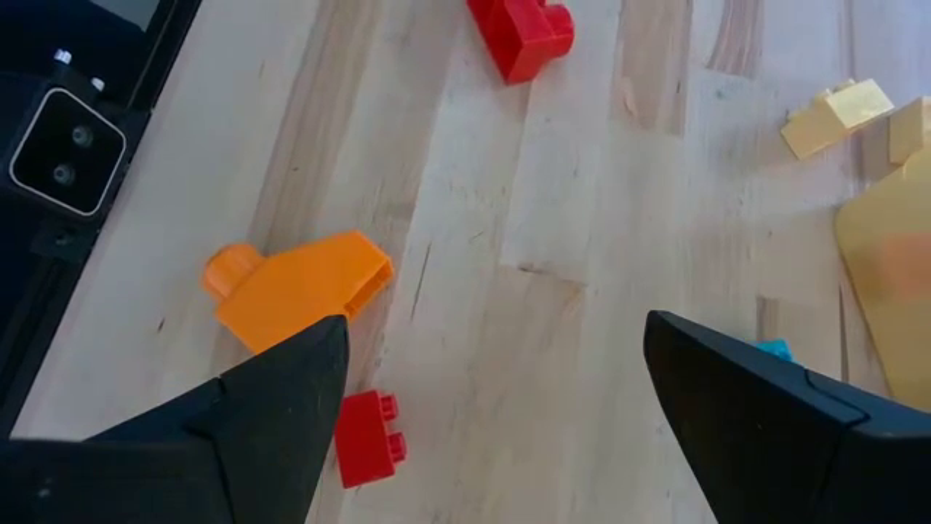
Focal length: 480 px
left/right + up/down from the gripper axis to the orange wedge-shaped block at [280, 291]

Move the gripper 8.4 cm left and 2.2 cm down.

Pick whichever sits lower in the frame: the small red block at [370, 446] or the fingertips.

In the frame, the small red block at [370, 446] appears lower than the fingertips.

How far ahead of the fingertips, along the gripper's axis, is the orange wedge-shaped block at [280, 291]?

About 7.7 cm, forward only.

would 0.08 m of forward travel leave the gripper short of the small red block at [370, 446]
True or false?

False.

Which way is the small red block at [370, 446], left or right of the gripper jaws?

Pretty sure it's left.

